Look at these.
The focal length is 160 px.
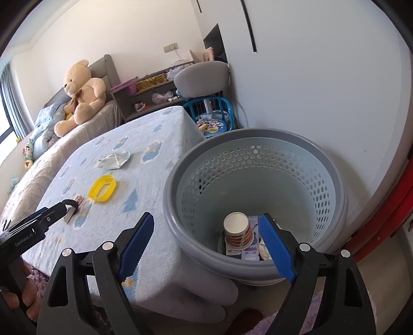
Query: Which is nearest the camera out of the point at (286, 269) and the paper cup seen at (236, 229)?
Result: The point at (286, 269)
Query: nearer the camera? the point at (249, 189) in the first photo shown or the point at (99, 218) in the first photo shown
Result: The point at (99, 218) in the first photo shown
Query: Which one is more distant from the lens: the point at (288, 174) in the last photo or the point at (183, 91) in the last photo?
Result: The point at (183, 91) in the last photo
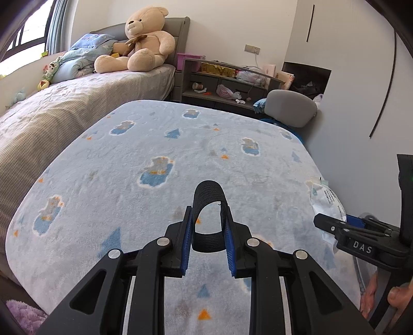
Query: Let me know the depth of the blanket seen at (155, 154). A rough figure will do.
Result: 31 cm
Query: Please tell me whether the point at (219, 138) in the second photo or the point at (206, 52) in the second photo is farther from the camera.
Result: The point at (206, 52) in the second photo
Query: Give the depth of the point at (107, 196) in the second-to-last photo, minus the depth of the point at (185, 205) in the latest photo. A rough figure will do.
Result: 5 cm
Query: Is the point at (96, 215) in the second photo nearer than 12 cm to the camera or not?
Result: No
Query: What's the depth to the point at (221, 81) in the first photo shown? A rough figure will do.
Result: 91 cm
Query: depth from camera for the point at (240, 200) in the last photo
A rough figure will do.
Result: 26 cm
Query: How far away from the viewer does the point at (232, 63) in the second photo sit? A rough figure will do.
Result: 146 cm
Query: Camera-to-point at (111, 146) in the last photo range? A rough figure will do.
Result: 31 cm
